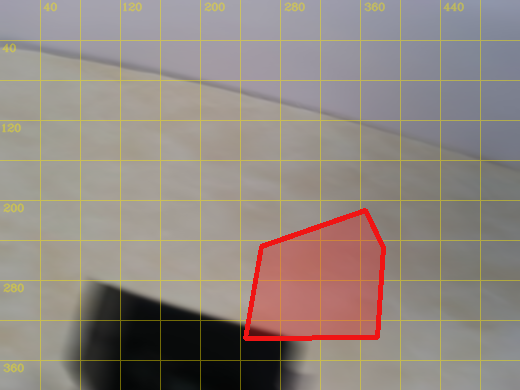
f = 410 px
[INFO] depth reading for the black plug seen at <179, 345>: 92 millimetres.
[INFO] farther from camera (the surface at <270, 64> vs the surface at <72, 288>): The surface at <270, 64>.
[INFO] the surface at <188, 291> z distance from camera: 277 millimetres.
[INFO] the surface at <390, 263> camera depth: 271 millimetres.
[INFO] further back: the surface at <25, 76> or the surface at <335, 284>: The surface at <25, 76>.
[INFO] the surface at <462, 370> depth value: 228 millimetres.
